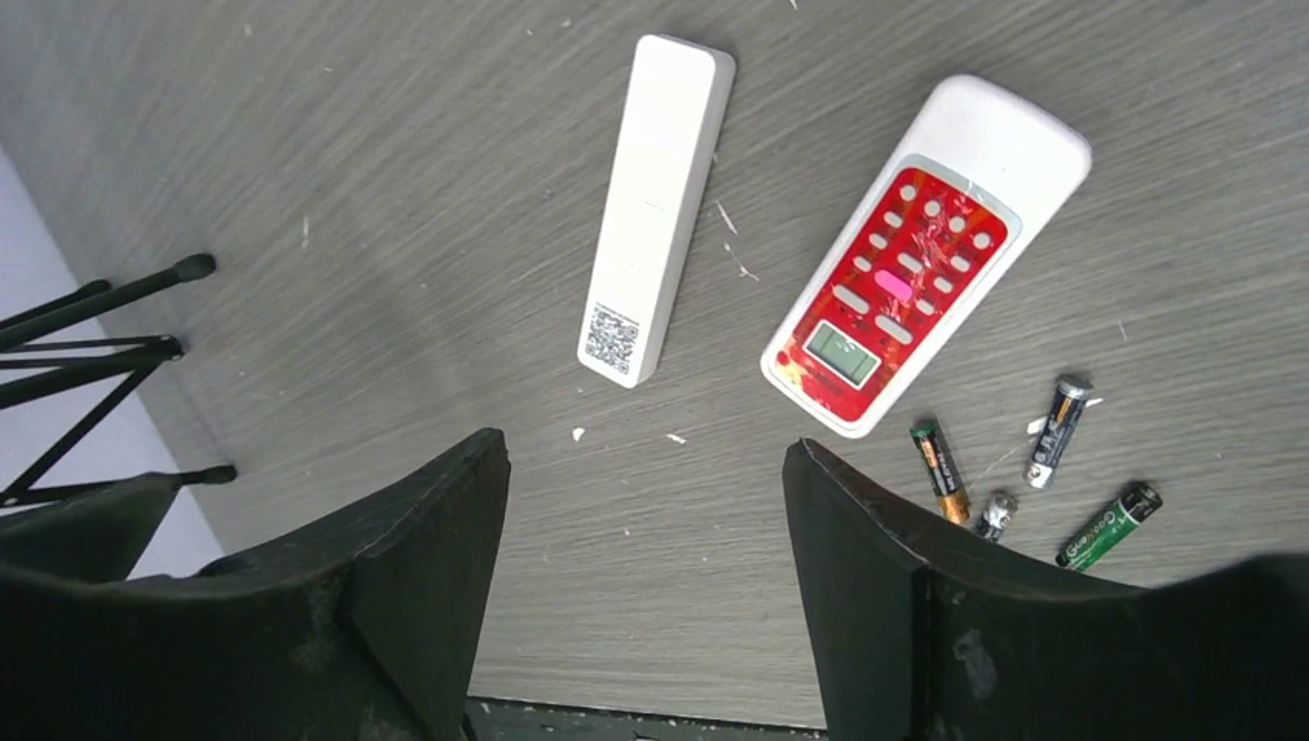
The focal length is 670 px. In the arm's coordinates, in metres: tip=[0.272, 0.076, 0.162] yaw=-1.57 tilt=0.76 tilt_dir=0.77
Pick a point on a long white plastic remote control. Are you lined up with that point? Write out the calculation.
Long white plastic remote control: pixel (988, 165)
Spot straight below the gripper: (841, 314)
Error right in the picture ≈ 0.043 m
Error up in the picture ≈ 0.056 m
Picture right, in the arm's axes = (cos(yaw), sin(yaw)) = (cos(-1.57), sin(-1.57)) = (0.001, -1.000)
Picture up, in the arm's axes = (-sin(yaw), cos(yaw)) = (1.000, 0.001)
Move = error right · picture right + error up · picture up = 0.043 · (0.001, -1.000) + 0.056 · (1.000, 0.001) = (0.056, -0.043) m
Target = tip + move = (0.272, 0.076) + (0.056, -0.043) = (0.328, 0.033) m
Distance to move = √(0.056² + (-0.043)²) = 0.071 m
Lined up (within 0.02 m)? 0.071 ≥ 0.02, so no
